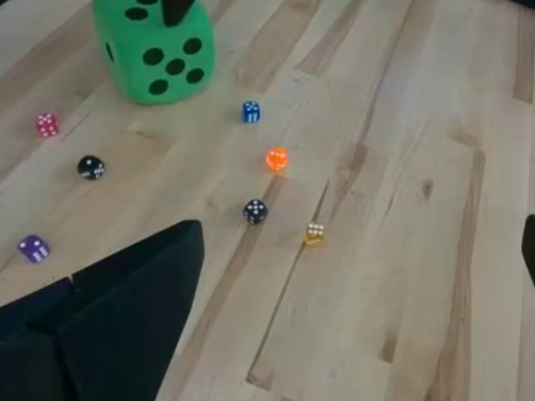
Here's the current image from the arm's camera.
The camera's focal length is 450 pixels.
<question>Is the gripper's horizontal pixel coordinate smaller or larger than the orange die near (277, 156)'s, when x is measured from the right edge of the camera image? Return JSON.</question>
<answer>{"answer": "smaller"}</answer>
<question>Taking the blue die near (249, 107) as zero, is the gripper's sideways error toward the camera's right or left? Return JSON.</question>
<answer>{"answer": "right"}</answer>
<question>In a left-right flipped copy of this image, is the gripper to the right or left of the orange die near (277, 156)? Return JSON.</question>
<answer>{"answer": "left"}</answer>
